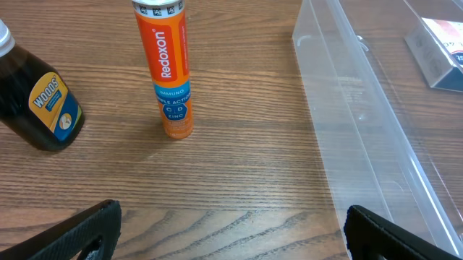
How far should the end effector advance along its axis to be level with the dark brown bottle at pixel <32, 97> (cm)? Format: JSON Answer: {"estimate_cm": 8.4}
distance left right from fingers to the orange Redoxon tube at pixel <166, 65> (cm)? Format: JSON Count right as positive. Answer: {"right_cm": -4.1}
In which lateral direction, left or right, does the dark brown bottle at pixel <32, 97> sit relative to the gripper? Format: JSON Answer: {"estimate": "left"}
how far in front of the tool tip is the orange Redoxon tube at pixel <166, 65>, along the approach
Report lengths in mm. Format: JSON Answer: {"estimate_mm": 81}
